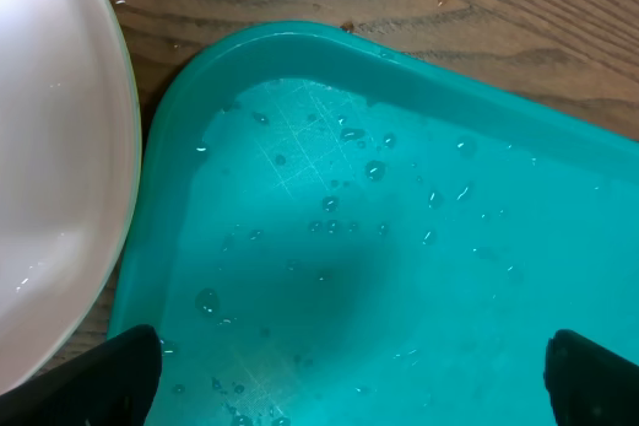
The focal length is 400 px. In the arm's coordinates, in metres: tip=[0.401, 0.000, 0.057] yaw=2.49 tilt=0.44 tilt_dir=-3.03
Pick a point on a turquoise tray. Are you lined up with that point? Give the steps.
Turquoise tray: pixel (394, 221)
Spot straight below the gripper: (298, 266)
Offset right in the image ≈ 0.041 m
Offset up in the image ≈ 0.016 m
Image right, in the arm's axes = (cos(yaw), sin(yaw)) = (cos(2.49), sin(2.49)) = (-0.795, 0.606)
Image up, in the arm's axes = (-sin(yaw), cos(yaw)) = (-0.606, -0.795)
Move = offset right × image right + offset up × image up = 0.041 × (-0.795, 0.606) + 0.016 × (-0.606, -0.795) = (-0.042, 0.012) m
Goal = tip + move = (0.401, 0.000) + (-0.042, 0.012) = (0.359, 0.012) m
Distance to move = √((-0.042)² + 0.012²) = 0.044 m
Lined up (within 0.02 m)? 0.044 ≥ 0.02, so no
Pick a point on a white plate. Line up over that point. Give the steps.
White plate: pixel (50, 144)
Spot straight below the gripper: (298, 266)
Offset right in the image ≈ -0.076 m
Offset up in the image ≈ 0.047 m
Image right, in the arm's axes = (cos(yaw), sin(yaw)) = (cos(2.49), sin(2.49)) = (-0.795, 0.606)
Image up, in the arm's axes = (-sin(yaw), cos(yaw)) = (-0.606, -0.795)
Move = offset right × image right + offset up × image up = -0.076 × (-0.795, 0.606) + 0.047 × (-0.606, -0.795) = (0.032, -0.083) m
Goal = tip + move = (0.401, 0.000) + (0.032, -0.083) = (0.433, -0.083) m
Distance to move = √(0.032² + (-0.083)²) = 0.089 m
Lined up before the move (within 0.02 m)? 0.089 ≥ 0.02, so no
